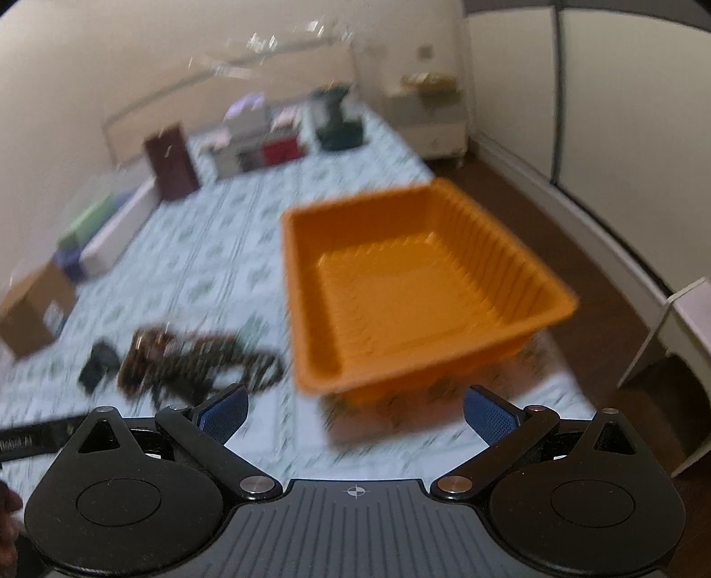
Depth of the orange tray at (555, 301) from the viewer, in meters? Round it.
0.22 meters or so.

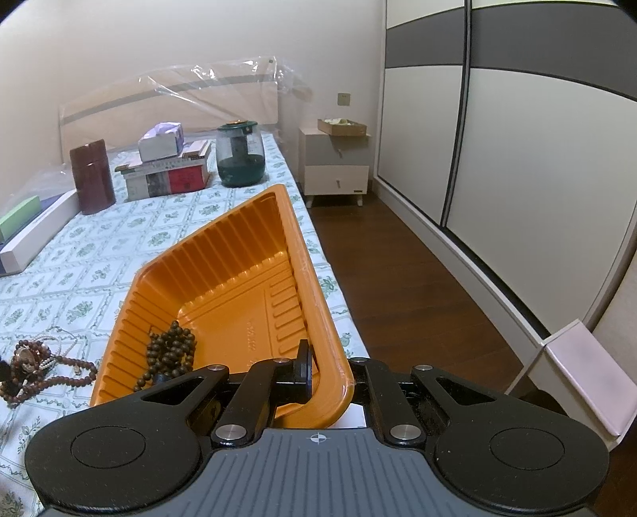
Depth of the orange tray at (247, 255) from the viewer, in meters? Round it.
0.32 meters or so.

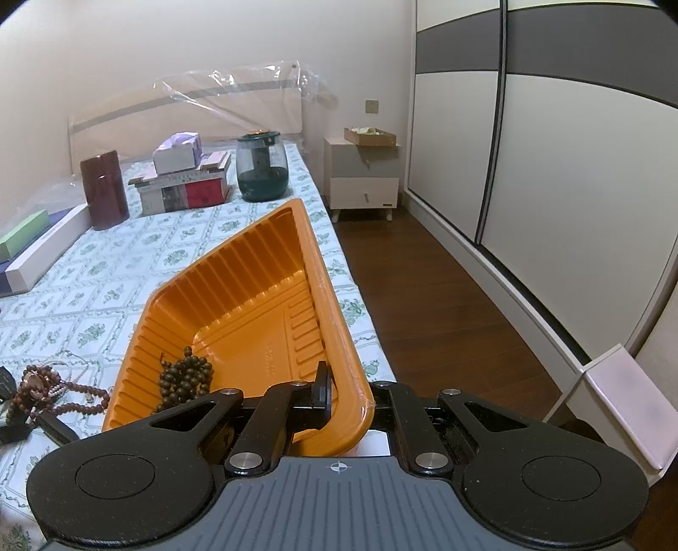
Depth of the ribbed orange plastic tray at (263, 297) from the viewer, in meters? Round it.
0.32 meters or so.

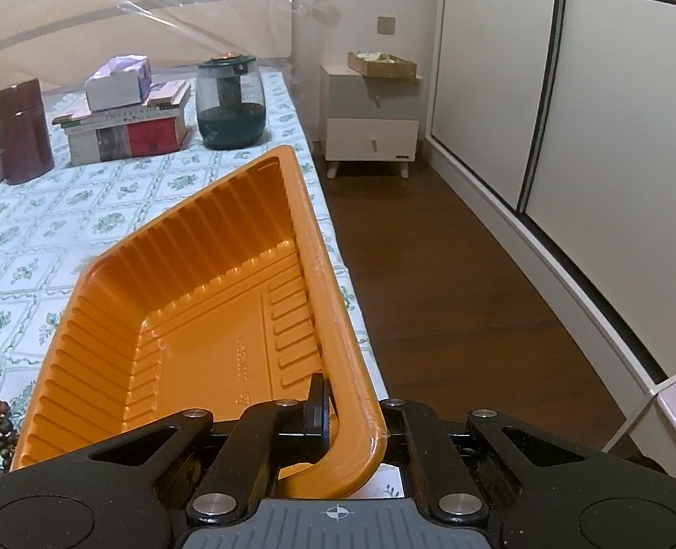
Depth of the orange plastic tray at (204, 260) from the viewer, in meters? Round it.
0.29 meters or so.

